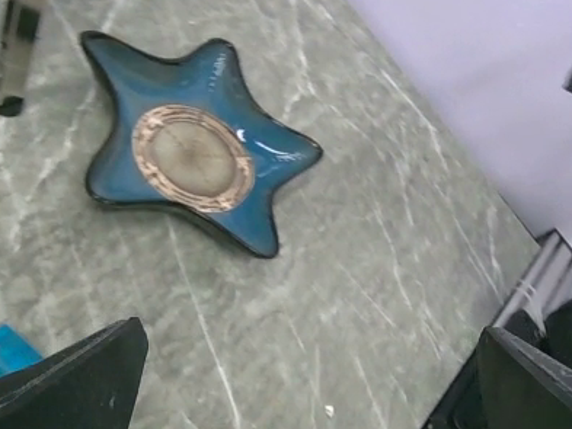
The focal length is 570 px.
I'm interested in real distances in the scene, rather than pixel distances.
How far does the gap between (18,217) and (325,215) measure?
264mm

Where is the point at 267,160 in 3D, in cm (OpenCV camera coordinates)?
(-1.6, -4.7, 51.8)

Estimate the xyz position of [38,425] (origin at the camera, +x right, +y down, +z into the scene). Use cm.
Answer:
(-4.2, 3.6, 9.7)

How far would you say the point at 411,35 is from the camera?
78.5cm

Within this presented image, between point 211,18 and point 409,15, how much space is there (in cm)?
30.1

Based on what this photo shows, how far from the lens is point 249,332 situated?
44.4 centimetres

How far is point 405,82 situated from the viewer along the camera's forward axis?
2.453 ft

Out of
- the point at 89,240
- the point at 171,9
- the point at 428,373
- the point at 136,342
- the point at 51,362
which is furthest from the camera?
the point at 171,9

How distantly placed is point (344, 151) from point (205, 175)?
180 millimetres

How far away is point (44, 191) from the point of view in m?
0.418

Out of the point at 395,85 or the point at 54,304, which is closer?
the point at 54,304

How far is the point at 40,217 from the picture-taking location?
0.407 metres

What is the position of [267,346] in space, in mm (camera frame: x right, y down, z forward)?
(-15, 104, 444)

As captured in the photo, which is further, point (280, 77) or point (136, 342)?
point (280, 77)

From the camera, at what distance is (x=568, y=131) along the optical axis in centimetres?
70.4

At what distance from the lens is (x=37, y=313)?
37.2 cm

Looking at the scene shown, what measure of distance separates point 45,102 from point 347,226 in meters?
0.279

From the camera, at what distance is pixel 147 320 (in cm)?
40.7

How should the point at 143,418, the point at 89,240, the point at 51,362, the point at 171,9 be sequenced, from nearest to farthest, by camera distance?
the point at 51,362, the point at 143,418, the point at 89,240, the point at 171,9

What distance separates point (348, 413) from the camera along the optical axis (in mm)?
450

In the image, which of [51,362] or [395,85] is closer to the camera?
[51,362]

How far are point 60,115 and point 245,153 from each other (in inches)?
5.97

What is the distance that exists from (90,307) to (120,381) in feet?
0.907
